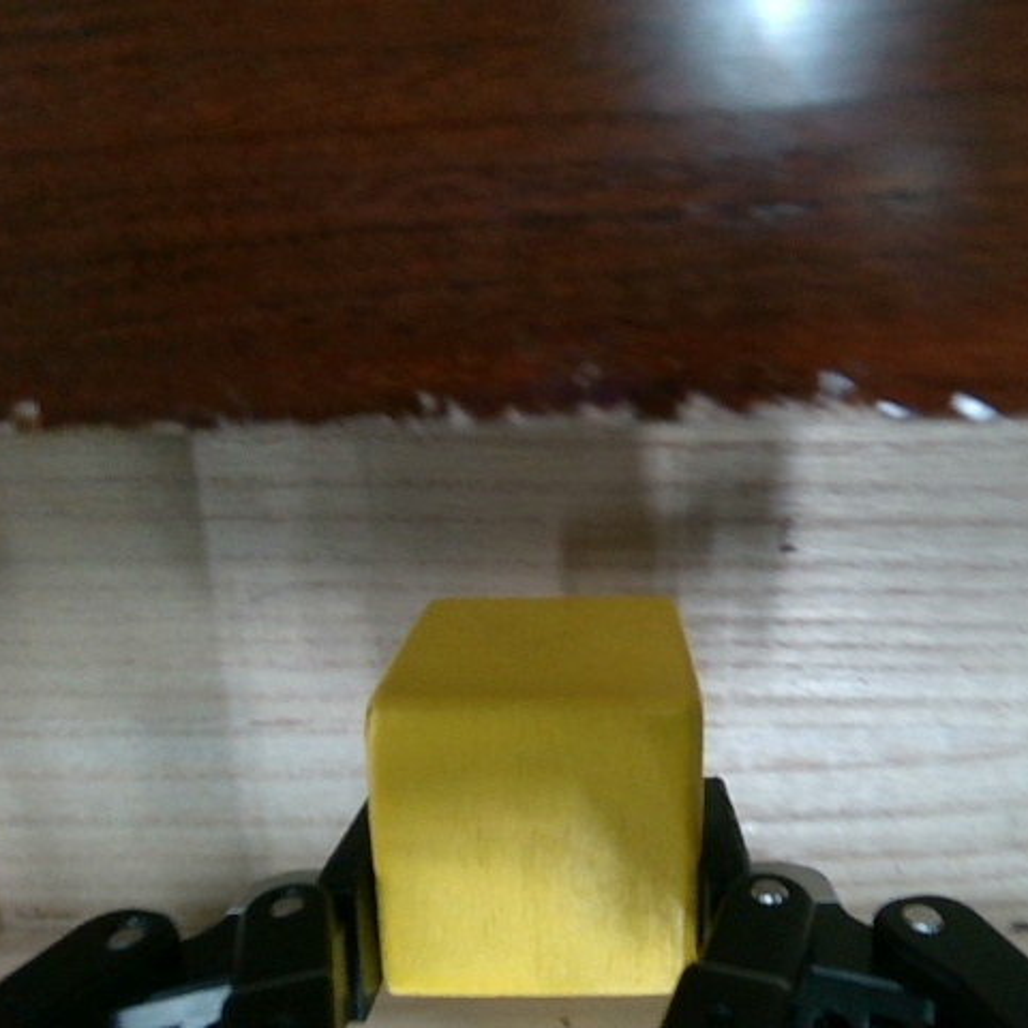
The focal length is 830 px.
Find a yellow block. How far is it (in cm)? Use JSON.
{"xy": [534, 733], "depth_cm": 12.4}
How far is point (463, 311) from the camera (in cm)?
17.2
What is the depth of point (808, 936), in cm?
10.8
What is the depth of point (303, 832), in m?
0.200
